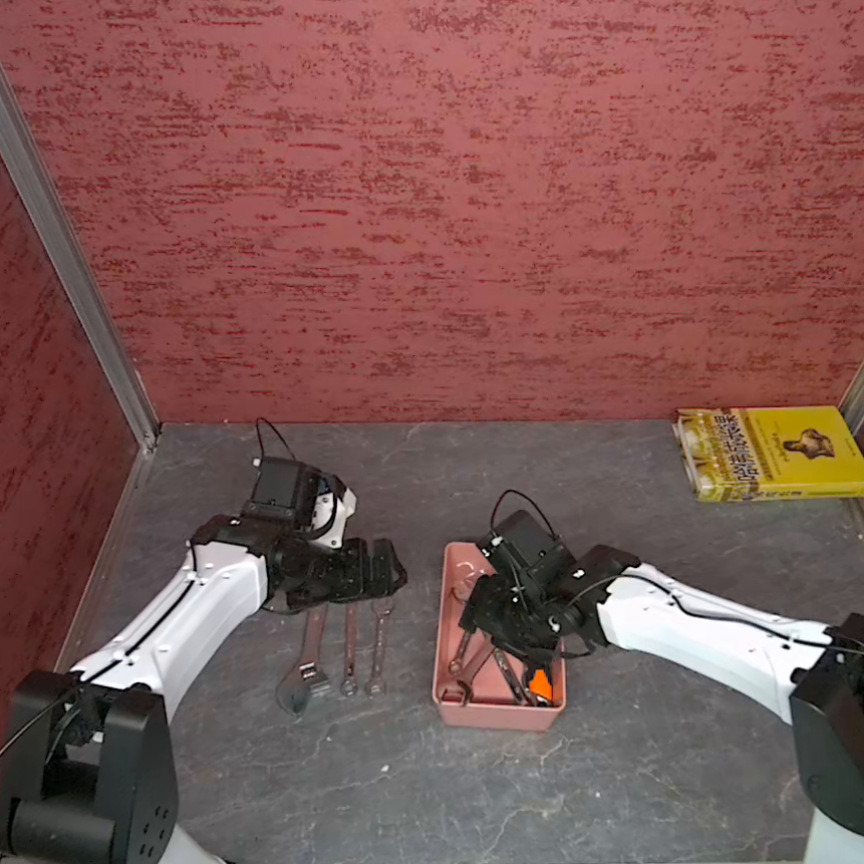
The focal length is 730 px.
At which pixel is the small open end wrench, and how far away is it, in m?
(377, 686), 0.940 m
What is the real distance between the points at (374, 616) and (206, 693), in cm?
23.6
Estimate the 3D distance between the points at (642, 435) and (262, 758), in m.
0.782
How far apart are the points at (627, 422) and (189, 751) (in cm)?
83.5
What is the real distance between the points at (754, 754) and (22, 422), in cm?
101.1
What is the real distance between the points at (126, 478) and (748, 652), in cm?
105.3
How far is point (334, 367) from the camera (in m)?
1.179
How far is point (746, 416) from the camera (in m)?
1.213
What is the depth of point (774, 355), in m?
1.161
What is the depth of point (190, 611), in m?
0.542
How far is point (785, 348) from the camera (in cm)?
114.5
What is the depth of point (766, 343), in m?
1.138
